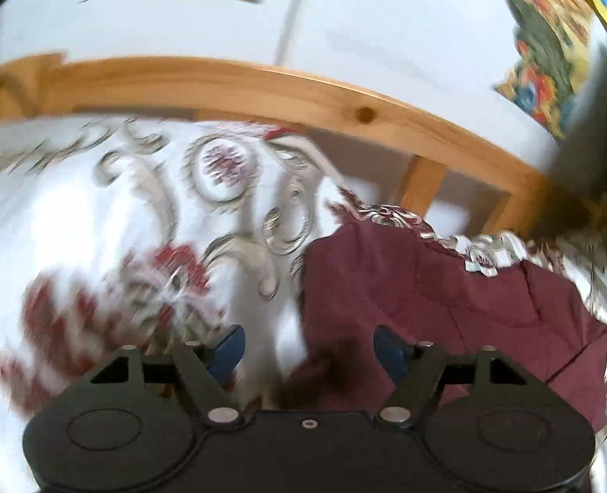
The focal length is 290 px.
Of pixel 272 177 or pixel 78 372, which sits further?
pixel 272 177

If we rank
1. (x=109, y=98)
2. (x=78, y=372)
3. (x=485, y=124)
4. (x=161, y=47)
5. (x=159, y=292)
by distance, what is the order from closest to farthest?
(x=78, y=372) < (x=159, y=292) < (x=109, y=98) < (x=161, y=47) < (x=485, y=124)

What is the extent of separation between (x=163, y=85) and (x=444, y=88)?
1.176 feet

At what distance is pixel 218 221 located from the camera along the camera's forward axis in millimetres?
207

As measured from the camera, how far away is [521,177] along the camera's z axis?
0.354 metres

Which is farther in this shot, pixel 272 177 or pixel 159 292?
pixel 272 177

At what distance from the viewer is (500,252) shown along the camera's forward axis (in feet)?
1.186

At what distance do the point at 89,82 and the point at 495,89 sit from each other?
54.8 centimetres

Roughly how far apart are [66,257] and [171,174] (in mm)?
99

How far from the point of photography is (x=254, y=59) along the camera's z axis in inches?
11.92

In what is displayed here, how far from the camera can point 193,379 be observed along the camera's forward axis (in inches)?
2.90

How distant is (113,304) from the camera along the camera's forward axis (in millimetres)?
134

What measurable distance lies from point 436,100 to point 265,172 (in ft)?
0.909

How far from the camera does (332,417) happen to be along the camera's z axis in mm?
59

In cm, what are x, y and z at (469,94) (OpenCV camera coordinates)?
(24.3, -22.8, 34.3)

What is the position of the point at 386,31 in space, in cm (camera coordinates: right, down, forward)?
(10.4, -27.8, 29.5)

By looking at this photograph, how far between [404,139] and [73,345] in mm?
356

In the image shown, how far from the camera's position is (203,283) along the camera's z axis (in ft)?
0.597

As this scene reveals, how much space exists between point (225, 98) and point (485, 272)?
36.4 cm

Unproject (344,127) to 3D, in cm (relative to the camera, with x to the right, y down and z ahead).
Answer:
(4.5, -13.1, 30.3)

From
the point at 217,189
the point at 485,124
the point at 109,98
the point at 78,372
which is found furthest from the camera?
the point at 485,124

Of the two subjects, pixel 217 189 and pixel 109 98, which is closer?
pixel 217 189

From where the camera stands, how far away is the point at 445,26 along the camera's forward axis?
0.286 meters
